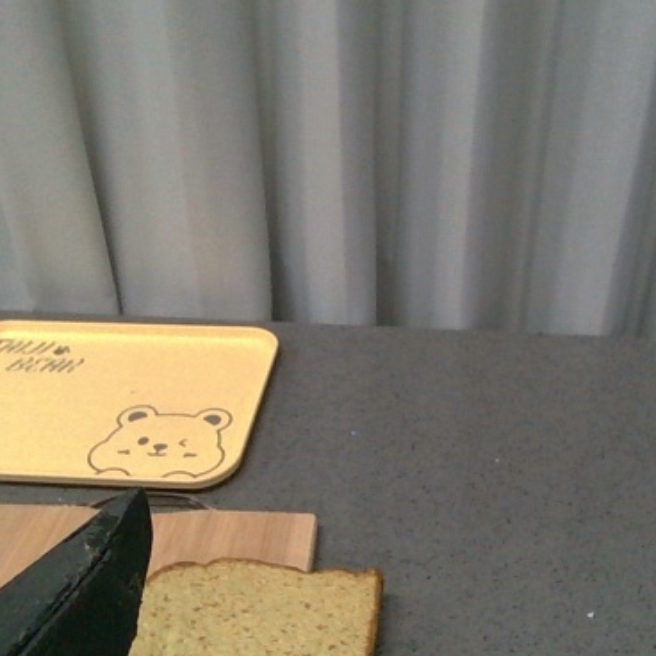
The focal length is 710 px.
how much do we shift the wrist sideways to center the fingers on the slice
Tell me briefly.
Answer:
Just about 7.0 cm to the left.
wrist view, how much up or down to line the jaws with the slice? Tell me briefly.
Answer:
Jog 25.1 cm down.
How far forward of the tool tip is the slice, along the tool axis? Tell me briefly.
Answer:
The slice: 16.3 cm.
